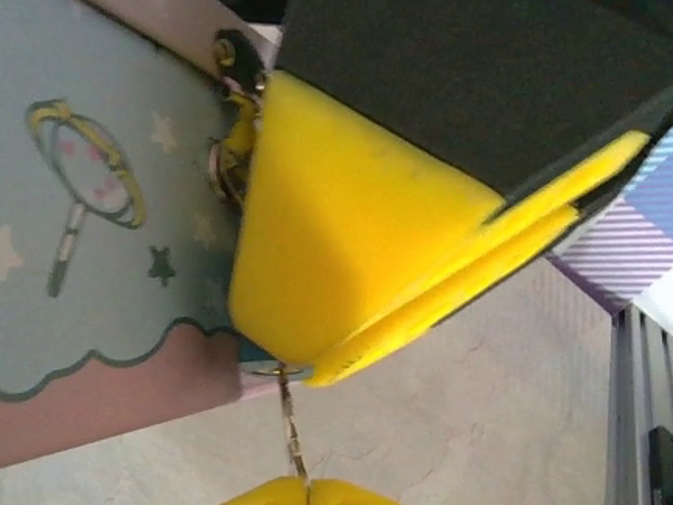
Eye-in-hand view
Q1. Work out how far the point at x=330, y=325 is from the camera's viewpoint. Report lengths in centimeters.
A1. 8.3 cm

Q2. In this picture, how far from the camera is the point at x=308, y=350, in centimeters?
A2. 8.6 cm

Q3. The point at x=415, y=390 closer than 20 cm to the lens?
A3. no

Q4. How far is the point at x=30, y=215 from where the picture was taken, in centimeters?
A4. 6.8 cm

